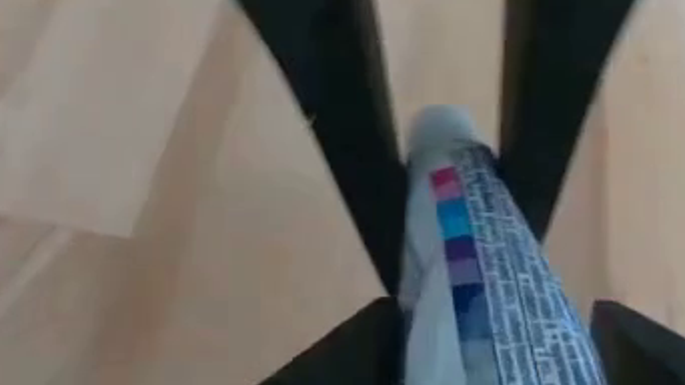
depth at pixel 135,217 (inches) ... 7.3
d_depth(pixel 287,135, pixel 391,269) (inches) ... 3.8
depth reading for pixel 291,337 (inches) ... 6.9
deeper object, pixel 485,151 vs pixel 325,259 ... pixel 325,259
